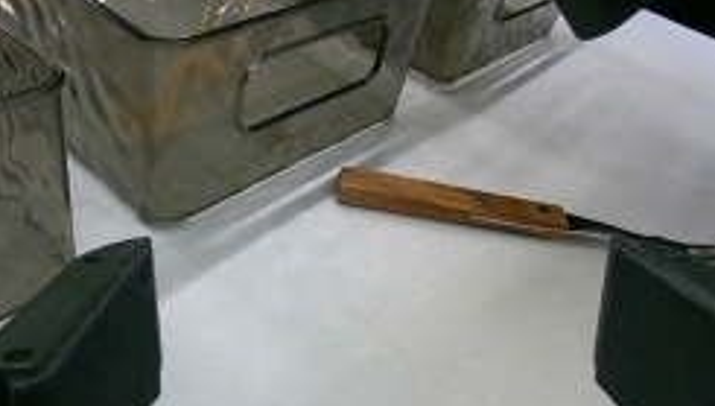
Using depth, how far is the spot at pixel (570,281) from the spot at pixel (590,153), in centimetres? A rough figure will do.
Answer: About 11 cm, straight-line.
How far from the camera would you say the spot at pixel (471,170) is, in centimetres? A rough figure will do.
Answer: 31 cm, roughly.
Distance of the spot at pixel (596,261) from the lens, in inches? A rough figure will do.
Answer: About 11 in.
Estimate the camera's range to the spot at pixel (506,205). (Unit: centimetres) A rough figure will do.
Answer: 27 cm.
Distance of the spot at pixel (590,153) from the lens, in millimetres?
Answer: It's roughly 345 mm from the lens.
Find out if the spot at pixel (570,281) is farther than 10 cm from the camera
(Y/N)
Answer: Y.
